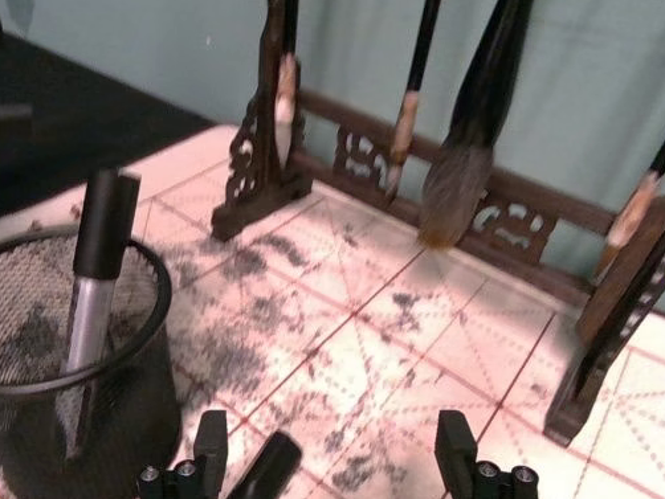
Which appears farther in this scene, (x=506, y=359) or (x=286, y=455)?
(x=506, y=359)

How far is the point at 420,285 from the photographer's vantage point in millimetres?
362

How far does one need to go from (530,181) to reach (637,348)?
0.145m

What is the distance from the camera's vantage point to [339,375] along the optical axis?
0.293 m

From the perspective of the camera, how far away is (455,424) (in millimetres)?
155

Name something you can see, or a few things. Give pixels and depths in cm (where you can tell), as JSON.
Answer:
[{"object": "water-based marker", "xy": [247, 490]}, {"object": "wooden brush rack", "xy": [529, 224], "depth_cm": 28.6}]

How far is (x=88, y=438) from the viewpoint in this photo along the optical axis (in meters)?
0.187

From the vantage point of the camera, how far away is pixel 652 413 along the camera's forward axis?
0.969ft

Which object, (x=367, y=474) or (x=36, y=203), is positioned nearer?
(x=367, y=474)

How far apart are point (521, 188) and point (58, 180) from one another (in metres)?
0.353

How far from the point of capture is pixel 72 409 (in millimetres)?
175

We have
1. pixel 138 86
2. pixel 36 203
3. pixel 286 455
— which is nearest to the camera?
pixel 286 455

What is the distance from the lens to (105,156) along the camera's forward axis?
1.487 feet

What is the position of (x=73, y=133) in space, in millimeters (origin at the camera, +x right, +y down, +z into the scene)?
(-244, -110, 481)

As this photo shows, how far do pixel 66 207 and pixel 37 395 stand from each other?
26.9 centimetres

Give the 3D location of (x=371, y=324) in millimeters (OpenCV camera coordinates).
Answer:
(24, 47, 327)

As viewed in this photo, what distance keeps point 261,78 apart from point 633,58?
0.742ft

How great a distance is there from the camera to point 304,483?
0.796 ft
